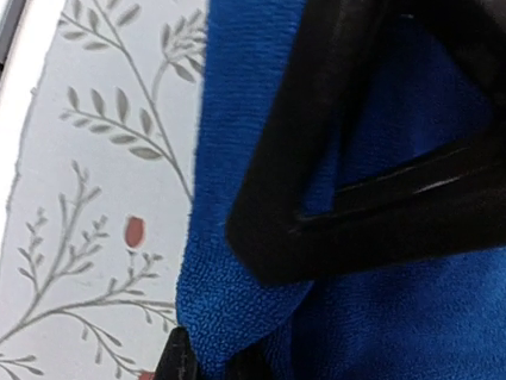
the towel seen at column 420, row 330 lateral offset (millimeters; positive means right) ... 65
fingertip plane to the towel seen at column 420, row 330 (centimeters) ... 0.6
